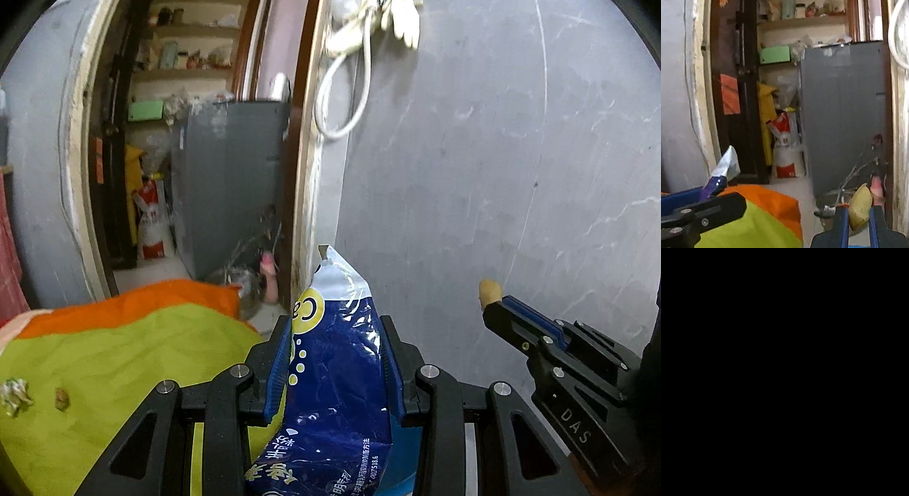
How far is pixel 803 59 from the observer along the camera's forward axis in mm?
1099

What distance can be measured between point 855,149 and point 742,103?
33.29 inches

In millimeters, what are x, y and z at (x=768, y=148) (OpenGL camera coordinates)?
(-125, -176, -1760)

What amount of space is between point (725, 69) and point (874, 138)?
1.06 metres

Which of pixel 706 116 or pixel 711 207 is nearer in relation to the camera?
pixel 711 207

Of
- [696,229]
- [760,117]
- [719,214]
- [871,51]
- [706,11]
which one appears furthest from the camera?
[760,117]

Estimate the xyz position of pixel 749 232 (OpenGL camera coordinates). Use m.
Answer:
(-0.055, -0.140, -0.291)

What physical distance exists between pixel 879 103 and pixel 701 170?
0.88 m

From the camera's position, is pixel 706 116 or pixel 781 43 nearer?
pixel 706 116

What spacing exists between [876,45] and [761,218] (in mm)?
1024

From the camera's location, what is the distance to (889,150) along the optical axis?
2.818ft

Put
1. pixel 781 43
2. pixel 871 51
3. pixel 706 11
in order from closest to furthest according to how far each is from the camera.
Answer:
pixel 706 11, pixel 871 51, pixel 781 43

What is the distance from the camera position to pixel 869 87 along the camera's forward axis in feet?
3.61

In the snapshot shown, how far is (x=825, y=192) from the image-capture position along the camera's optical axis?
3.889ft

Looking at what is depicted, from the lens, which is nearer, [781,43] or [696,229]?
[696,229]

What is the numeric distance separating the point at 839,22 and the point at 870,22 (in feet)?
1.29

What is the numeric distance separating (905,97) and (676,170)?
0.90 m

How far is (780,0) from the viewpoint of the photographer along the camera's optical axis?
6.438 ft

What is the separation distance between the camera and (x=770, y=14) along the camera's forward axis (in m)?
1.94

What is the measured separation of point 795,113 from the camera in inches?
69.25

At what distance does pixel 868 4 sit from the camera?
1.63 meters

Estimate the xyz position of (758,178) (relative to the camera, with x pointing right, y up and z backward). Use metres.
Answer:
(-0.202, -0.385, -1.686)

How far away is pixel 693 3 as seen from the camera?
2.495 feet
